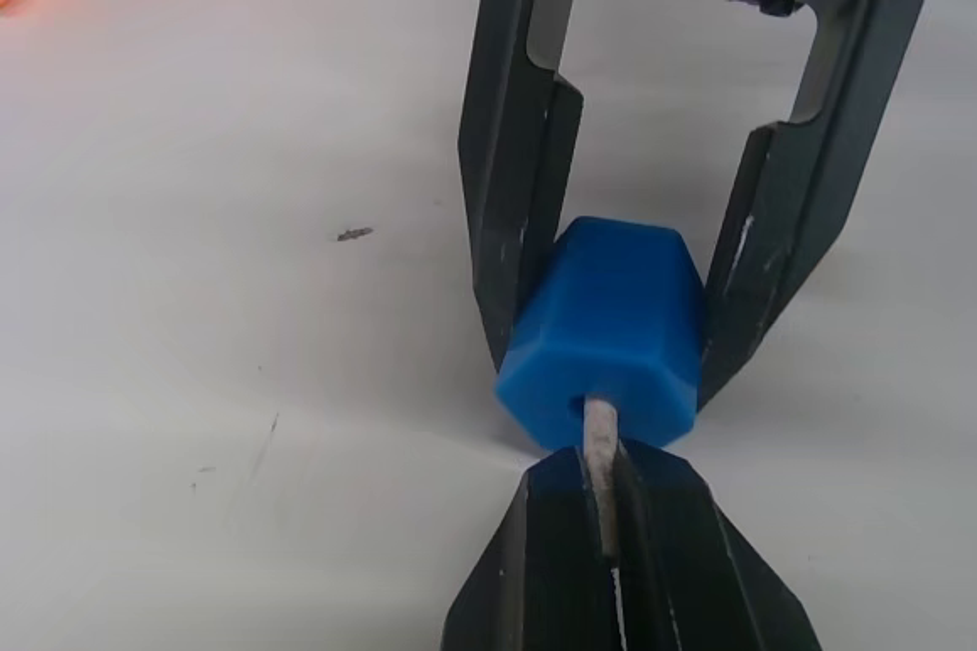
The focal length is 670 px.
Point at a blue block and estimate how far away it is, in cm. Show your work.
Pixel: (609, 328)
Edge pixels: (515, 330), (700, 341)
Apparent span = sqrt((700 - 515)**2 + (341 - 330)**2) = 185 px
Physical span ~ 3.0 cm
Distance from the camera = focal length * physical span / apparent span = 670 * 3.0 / 185 = 10.9 cm
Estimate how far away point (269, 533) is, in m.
0.115
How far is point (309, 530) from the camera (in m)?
0.115
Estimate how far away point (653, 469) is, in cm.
8.0
